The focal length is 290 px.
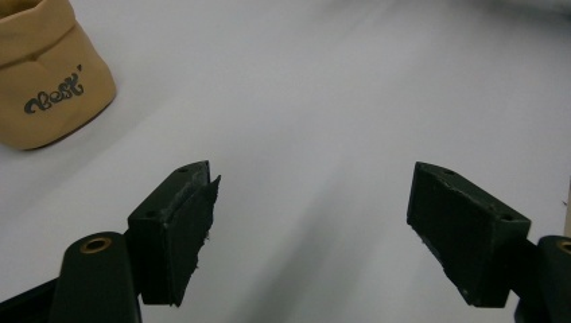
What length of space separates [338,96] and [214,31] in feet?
0.42

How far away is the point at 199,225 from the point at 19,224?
0.15m

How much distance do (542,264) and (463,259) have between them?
0.055ft

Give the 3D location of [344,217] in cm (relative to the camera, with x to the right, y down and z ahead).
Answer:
(3.6, 3.4, 18.0)

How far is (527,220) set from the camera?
66mm

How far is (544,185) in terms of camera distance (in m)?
0.20

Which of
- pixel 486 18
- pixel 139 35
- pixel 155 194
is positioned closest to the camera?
pixel 155 194

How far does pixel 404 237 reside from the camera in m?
0.17

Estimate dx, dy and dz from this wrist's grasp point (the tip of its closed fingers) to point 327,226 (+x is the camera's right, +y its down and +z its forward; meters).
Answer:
(0.016, 0.032, 0.063)

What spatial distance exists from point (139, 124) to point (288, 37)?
0.15 m

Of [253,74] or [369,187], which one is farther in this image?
[253,74]

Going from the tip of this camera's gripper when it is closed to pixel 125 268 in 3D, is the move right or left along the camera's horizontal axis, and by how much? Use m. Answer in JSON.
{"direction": "left", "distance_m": 0.042}

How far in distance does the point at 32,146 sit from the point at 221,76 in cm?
13.4

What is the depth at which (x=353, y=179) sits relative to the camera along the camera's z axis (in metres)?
0.19

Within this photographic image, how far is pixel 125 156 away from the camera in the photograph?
0.19 m

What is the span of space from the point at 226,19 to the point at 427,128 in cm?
20.3

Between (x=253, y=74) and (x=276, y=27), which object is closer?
(x=253, y=74)

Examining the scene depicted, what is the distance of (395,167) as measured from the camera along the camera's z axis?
0.20 meters

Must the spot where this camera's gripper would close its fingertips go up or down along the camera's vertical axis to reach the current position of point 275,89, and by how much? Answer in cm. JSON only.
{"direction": "up", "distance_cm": 6.5}

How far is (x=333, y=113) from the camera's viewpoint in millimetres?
222

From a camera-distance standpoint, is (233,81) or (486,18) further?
(486,18)

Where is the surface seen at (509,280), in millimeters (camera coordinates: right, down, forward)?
(53, 28, 69)

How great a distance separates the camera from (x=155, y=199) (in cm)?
7.5

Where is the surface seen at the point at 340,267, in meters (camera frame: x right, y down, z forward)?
(0.031, 0.059, 0.164)

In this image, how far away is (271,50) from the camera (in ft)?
0.84

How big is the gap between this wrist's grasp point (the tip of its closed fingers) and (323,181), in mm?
80

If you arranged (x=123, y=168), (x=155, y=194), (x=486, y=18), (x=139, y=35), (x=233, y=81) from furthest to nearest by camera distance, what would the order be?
(x=486, y=18) > (x=139, y=35) > (x=233, y=81) > (x=123, y=168) > (x=155, y=194)
